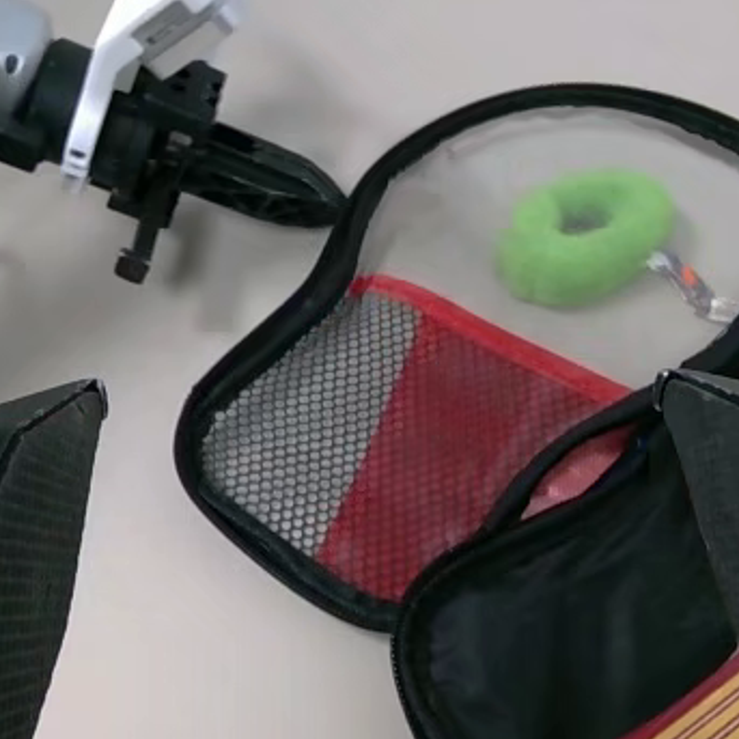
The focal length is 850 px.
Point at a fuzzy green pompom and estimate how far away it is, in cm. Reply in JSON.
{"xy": [582, 235], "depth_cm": 33.3}
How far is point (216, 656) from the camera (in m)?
0.252
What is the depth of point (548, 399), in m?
0.294
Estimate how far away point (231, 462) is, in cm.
29.6
